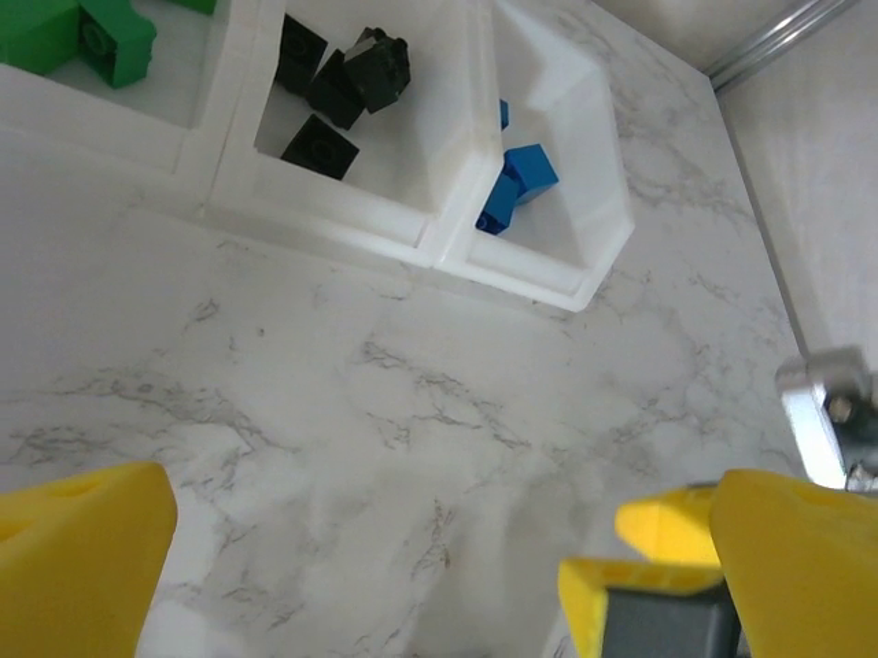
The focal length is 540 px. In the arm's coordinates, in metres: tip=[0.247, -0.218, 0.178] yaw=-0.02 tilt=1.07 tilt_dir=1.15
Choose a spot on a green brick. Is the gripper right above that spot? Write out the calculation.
Green brick: pixel (37, 28)
Going straight down, the gripper lands at: (209, 531)
Error right in the image ≈ -0.110 m
Error up in the image ≈ 0.186 m
Image right, in the arm's axes = (cos(yaw), sin(yaw)) = (cos(-0.02), sin(-0.02)) = (1.000, -0.020)
Image up, in the arm's axes = (-sin(yaw), cos(yaw)) = (0.020, 1.000)
Move = error right × image right + error up × image up = -0.110 × (1.000, -0.020) + 0.186 × (0.020, 1.000) = (-0.106, 0.188) m
Goal = tip + move = (0.247, -0.218) + (-0.106, 0.188) = (0.141, -0.030) m
Distance to move = √((-0.106)² + 0.188²) = 0.216 m
Lined up (within 0.02 m)? 0.216 ≥ 0.02, so no
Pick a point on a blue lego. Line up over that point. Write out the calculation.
Blue lego: pixel (528, 167)
Going straight down, the gripper lands at: (209, 531)
Error right in the image ≈ 0.158 m
Error up in the image ≈ 0.242 m
Image right, in the arm's axes = (cos(yaw), sin(yaw)) = (cos(-0.02), sin(-0.02)) = (1.000, -0.020)
Image up, in the arm's axes = (-sin(yaw), cos(yaw)) = (0.020, 1.000)
Move = error right × image right + error up × image up = 0.158 × (1.000, -0.020) + 0.242 × (0.020, 1.000) = (0.163, 0.239) m
Goal = tip + move = (0.247, -0.218) + (0.163, 0.239) = (0.410, 0.021) m
Distance to move = √(0.163² + 0.239²) = 0.289 m
Lined up before moving (within 0.02 m)? 0.289 ≥ 0.02, so no
